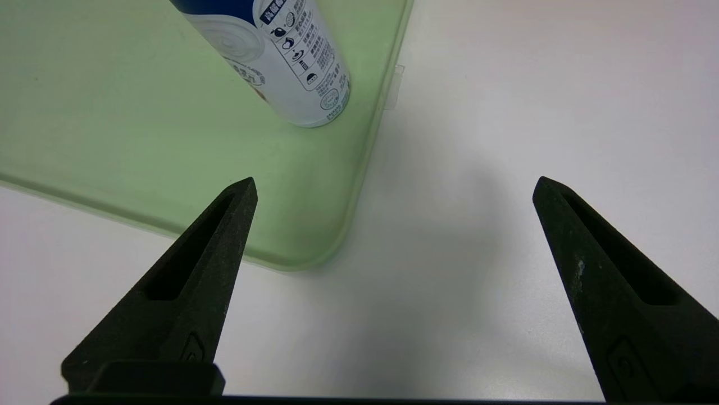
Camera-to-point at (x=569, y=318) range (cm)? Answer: 17.6
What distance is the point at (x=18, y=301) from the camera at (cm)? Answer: 24.9
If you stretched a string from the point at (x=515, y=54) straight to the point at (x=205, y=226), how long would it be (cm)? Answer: 19.8
